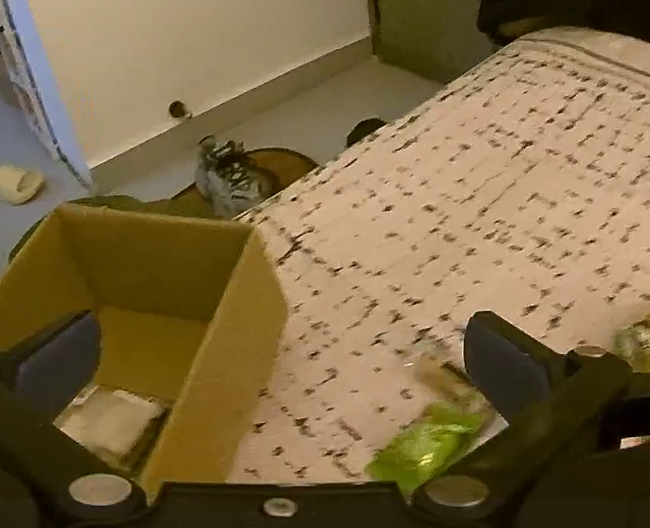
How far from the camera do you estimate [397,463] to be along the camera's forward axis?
12.58 inches

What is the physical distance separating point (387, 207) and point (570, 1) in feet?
1.252

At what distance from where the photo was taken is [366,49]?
1737 millimetres

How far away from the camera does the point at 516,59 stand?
2.043 feet

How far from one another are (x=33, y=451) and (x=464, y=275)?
15.39 inches

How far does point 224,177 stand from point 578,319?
949 mm

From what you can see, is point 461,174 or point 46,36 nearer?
point 461,174

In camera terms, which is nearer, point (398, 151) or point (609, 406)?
point (609, 406)

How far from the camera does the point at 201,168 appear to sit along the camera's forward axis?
4.234 feet

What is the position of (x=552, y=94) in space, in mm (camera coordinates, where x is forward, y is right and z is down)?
(564, 231, -162)

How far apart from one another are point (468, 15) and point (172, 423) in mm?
1425

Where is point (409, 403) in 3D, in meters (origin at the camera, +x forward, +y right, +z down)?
(0.361, 0.051, 0.086)

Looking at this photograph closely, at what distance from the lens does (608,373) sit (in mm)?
84

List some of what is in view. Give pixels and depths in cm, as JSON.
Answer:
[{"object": "bed", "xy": [630, 202], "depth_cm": 44.4}, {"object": "open cardboard box", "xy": [232, 324], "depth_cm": 31.7}, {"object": "green snack pack", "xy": [419, 450], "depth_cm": 31.5}, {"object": "small pale pack", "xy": [439, 377], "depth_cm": 35.6}]

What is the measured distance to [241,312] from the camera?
329 mm

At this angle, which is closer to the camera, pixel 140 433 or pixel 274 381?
pixel 140 433

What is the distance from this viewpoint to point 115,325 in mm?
432

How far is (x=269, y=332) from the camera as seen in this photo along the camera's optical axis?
1.210 ft
